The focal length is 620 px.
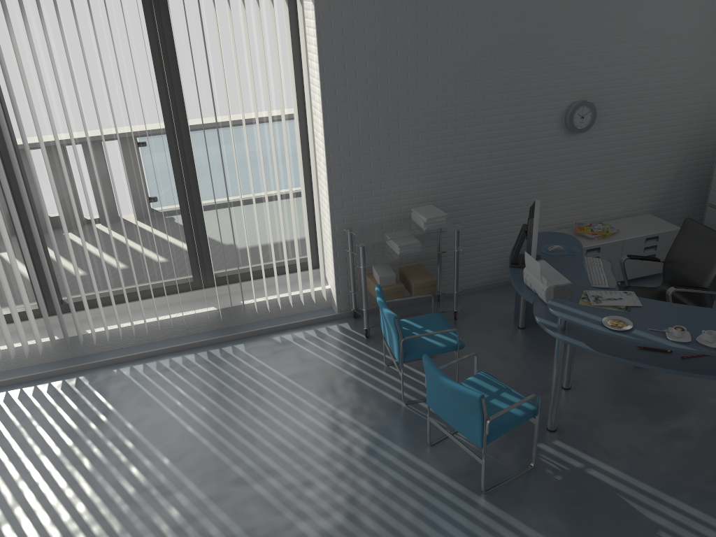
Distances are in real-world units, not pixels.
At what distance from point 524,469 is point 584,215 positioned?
9.72ft

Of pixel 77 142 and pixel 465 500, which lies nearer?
pixel 465 500

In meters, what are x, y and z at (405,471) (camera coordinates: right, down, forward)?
(0.29, 1.22, 3.73)

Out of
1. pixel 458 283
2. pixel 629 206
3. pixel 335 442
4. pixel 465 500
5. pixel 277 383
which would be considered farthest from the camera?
pixel 629 206

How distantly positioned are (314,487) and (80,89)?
11.0ft

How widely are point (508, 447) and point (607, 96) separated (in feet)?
10.7

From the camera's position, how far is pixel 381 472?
12.3ft

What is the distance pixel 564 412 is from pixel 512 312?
1.35 m

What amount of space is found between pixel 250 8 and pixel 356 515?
12.3 feet

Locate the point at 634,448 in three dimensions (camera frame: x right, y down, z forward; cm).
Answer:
(170, 111, 381)

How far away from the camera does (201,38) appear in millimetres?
4775

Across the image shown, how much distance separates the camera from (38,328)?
5148mm

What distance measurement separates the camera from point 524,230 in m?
4.37

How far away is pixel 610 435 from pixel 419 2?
3298 millimetres

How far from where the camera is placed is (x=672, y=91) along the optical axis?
5.57 m

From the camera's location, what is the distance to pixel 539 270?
3880 mm

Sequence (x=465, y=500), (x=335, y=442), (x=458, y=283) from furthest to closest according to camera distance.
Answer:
1. (x=458, y=283)
2. (x=335, y=442)
3. (x=465, y=500)

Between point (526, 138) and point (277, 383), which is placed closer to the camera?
point (277, 383)

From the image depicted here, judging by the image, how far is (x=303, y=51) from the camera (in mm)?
4581

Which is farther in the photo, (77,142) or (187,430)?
(77,142)

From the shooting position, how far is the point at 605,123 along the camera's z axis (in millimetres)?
5494

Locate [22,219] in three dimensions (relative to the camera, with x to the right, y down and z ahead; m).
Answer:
(-2.62, -0.39, 4.84)

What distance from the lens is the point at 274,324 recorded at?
213 inches
